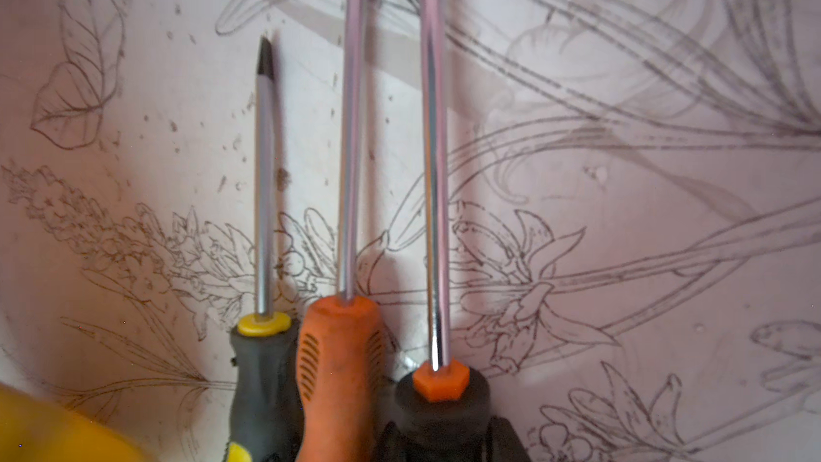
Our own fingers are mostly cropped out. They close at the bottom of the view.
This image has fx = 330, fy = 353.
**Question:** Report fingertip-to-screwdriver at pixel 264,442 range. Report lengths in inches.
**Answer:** about 2.2 inches

